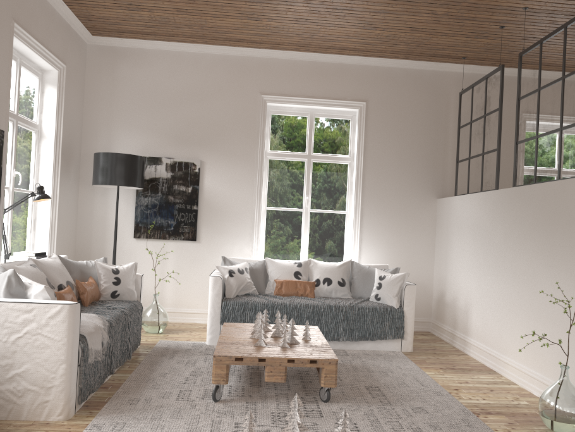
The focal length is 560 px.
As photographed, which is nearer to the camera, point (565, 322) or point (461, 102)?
point (565, 322)

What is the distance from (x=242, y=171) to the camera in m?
6.33

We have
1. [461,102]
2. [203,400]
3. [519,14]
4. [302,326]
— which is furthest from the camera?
[461,102]

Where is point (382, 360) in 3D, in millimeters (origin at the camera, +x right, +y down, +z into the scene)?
(821, 1249, 4808)

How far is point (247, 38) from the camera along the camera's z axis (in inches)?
235

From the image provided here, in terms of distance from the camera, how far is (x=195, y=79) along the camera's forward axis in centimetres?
632

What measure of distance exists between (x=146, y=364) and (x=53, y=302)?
4.68 feet

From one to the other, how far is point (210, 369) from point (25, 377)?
1495mm

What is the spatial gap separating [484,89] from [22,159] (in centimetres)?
447

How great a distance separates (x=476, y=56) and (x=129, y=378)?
15.8 feet

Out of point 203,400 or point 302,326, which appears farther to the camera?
point 302,326

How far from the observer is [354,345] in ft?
17.1

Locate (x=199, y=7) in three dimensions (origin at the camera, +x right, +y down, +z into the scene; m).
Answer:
(-0.81, -1.92, 5.21)

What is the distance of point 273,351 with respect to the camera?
11.9ft

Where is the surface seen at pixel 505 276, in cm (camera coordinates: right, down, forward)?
(181, 50, 459)

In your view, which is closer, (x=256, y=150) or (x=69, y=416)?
(x=69, y=416)

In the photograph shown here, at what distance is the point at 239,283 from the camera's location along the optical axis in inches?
210

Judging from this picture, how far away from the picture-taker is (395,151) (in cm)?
644

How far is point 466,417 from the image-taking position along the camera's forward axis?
11.1ft

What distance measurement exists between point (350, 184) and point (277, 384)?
3175 millimetres

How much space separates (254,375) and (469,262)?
8.09ft

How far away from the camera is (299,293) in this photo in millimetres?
5466

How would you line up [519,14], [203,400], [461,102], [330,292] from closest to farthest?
[203,400] < [519,14] < [330,292] < [461,102]
